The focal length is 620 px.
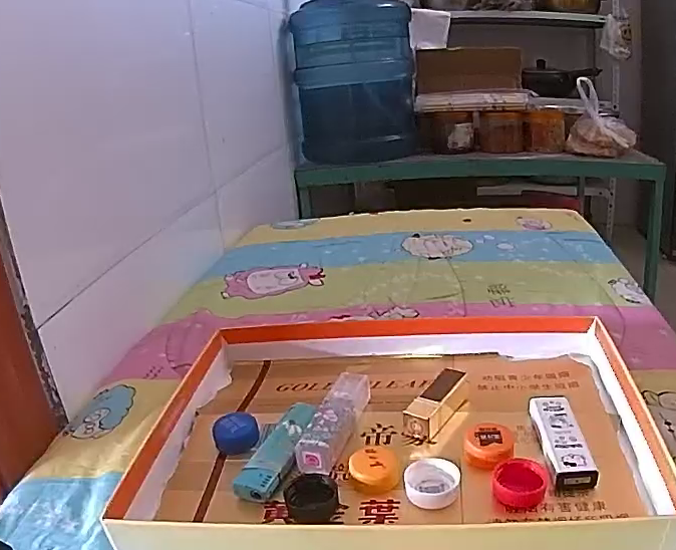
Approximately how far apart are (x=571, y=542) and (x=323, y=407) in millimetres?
175

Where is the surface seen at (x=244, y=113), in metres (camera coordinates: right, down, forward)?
(-0.156, -0.273, 0.999)

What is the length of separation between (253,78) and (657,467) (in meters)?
0.953

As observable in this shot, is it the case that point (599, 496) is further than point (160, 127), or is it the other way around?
point (160, 127)

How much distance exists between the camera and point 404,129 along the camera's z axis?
1.349 meters

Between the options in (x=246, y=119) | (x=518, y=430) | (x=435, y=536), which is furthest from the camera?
(x=246, y=119)

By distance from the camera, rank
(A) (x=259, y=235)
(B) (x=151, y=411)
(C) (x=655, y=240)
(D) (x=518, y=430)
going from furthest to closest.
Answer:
(C) (x=655, y=240), (A) (x=259, y=235), (B) (x=151, y=411), (D) (x=518, y=430)

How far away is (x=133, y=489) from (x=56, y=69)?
0.362 metres

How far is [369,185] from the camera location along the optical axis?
215.3 centimetres

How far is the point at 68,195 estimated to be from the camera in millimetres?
495

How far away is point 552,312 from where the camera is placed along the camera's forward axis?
534mm

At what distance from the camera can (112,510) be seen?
0.295 metres

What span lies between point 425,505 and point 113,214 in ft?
1.374

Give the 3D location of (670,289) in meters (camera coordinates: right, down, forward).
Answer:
(1.118, -0.001, 1.890)

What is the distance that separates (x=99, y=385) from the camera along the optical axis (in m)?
0.512

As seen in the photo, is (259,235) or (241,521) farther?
(259,235)

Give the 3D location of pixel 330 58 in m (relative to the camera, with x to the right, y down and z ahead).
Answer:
(-0.024, -0.479, 1.297)

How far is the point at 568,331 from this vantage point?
44.5 cm

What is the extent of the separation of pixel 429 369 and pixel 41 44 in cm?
41.7

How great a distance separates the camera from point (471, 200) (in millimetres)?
2048

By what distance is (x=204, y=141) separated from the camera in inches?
32.21

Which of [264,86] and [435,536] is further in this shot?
[264,86]

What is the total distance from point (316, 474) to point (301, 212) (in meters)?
1.075
